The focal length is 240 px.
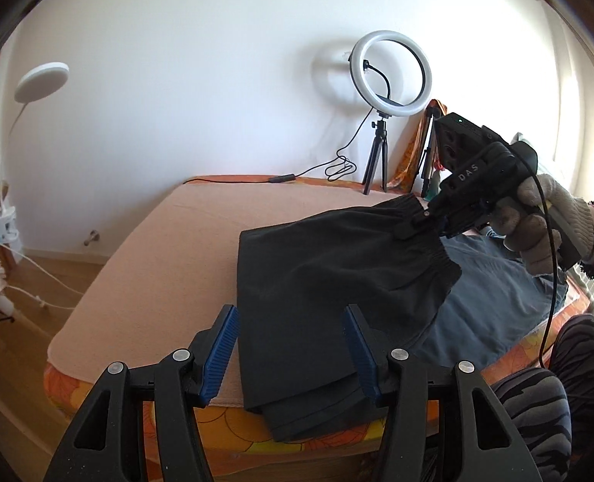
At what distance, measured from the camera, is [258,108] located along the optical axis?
580mm

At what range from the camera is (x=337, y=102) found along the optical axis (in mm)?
589

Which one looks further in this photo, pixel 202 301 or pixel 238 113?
pixel 238 113

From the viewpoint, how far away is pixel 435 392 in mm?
58

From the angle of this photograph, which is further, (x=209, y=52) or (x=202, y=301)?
(x=209, y=52)

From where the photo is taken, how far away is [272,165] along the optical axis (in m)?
0.675

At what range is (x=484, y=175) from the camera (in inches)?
6.20

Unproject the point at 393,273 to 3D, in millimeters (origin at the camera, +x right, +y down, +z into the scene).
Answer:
(89, 30, 205)

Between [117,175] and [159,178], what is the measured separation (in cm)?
17.3

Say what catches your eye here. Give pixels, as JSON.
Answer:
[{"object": "dark pants", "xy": [315, 285]}]

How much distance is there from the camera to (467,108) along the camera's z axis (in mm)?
592

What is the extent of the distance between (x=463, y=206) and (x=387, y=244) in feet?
0.298

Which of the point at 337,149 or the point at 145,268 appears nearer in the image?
the point at 145,268

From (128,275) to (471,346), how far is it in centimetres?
44.0

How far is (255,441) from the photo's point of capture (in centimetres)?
12.6

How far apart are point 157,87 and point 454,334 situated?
0.859 meters

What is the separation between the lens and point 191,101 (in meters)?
0.540

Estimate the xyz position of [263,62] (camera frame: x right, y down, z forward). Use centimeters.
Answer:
(-8.9, -49.0, 50.8)
